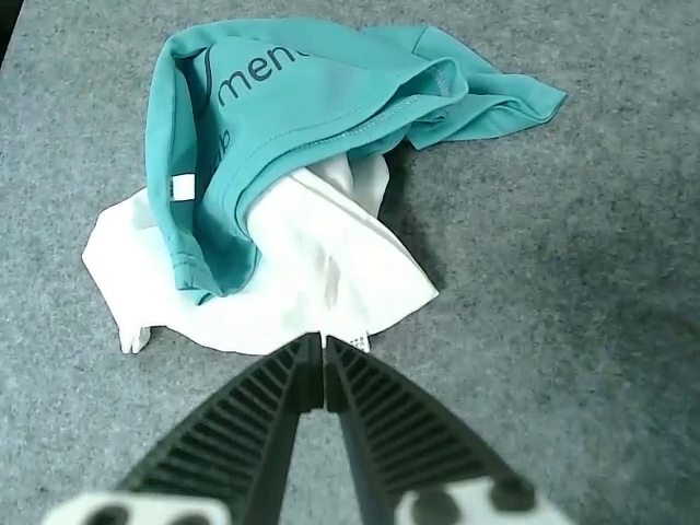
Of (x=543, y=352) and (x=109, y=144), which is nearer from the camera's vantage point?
(x=543, y=352)

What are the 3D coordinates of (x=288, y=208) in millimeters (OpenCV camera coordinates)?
(-30, -28, 245)

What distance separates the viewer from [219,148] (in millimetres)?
302

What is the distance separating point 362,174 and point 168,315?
147 mm

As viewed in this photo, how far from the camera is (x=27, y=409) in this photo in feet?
1.131

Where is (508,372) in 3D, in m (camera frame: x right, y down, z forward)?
(0.090, 0.061, 0.278)

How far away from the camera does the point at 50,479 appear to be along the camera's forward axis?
328 millimetres

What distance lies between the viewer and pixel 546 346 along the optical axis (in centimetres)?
27.6

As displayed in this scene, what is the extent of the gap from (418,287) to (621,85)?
6.90 inches

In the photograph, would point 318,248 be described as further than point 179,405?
No

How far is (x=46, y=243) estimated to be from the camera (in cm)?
37.5

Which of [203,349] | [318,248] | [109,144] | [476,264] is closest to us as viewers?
[318,248]

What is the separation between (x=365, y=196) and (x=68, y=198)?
0.248 m

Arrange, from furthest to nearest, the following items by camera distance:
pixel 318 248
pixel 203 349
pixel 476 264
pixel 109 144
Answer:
pixel 109 144
pixel 203 349
pixel 476 264
pixel 318 248

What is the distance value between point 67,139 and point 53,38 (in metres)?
0.105

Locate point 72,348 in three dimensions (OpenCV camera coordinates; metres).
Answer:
(-0.193, 0.059, 0.348)

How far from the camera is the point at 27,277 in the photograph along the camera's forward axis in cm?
37.2

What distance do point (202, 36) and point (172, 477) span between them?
265 mm

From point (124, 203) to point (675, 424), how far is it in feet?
1.155

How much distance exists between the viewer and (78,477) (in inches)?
12.77

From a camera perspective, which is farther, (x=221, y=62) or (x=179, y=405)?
(x=179, y=405)

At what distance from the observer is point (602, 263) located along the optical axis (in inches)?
10.97

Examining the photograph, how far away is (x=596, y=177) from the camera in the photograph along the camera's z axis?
0.290m
